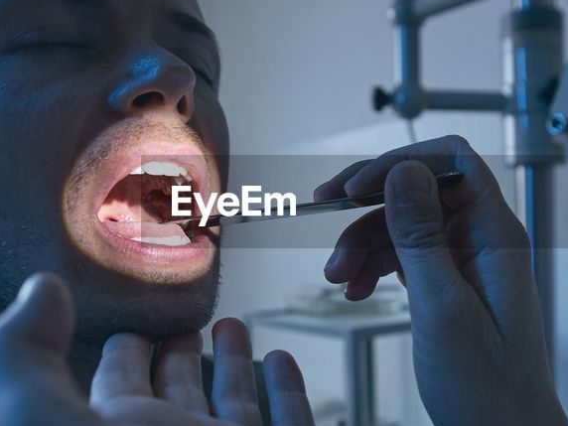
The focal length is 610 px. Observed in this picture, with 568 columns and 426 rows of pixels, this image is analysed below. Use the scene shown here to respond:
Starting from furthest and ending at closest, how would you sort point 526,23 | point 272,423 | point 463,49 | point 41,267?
point 463,49 > point 526,23 > point 41,267 > point 272,423

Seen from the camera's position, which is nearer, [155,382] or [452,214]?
[155,382]

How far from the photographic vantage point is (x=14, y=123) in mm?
470

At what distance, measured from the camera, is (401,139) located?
51.4 inches

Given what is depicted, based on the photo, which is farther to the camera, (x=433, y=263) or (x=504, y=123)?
(x=504, y=123)

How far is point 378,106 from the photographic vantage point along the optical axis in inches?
36.8

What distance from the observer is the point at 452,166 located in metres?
0.48

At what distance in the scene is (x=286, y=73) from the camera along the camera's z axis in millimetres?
1412

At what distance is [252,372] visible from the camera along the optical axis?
417mm

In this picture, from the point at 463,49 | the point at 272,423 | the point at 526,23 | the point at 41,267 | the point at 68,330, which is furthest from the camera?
the point at 463,49

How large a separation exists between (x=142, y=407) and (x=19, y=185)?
0.79 feet

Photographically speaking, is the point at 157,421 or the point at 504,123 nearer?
the point at 157,421

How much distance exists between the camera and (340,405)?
5.04ft

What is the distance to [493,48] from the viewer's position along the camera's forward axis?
1.37 metres

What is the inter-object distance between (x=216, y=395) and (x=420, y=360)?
172mm

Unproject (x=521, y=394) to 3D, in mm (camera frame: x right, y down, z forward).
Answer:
(186, 141, 461)

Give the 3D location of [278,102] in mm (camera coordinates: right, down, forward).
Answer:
(-8, -253, 1391)

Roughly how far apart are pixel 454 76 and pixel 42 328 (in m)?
1.35

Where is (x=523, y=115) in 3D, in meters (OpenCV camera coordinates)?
(0.33, -0.14, 0.81)

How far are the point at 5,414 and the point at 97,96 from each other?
0.92ft

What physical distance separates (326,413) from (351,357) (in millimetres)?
392

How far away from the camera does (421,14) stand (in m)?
0.92

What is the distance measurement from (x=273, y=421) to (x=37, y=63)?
1.02 ft
